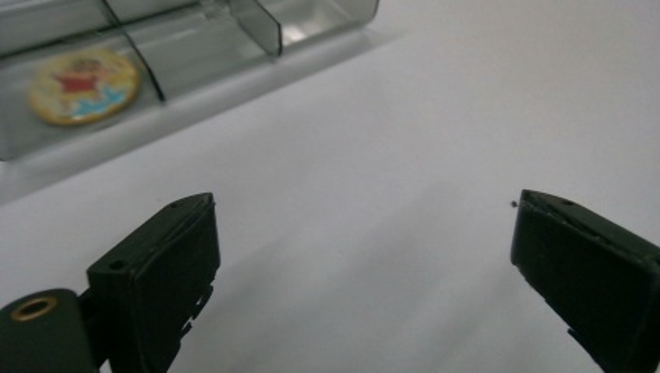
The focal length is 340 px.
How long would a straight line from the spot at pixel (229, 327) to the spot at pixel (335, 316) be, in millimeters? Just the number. 34
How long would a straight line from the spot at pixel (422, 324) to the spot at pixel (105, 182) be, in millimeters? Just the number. 131
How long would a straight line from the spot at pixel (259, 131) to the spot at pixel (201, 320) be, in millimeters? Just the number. 81
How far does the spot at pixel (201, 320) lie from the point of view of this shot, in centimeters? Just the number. 10.8
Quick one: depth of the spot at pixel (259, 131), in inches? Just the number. 6.0
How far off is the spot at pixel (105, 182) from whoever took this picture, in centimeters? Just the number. 13.3
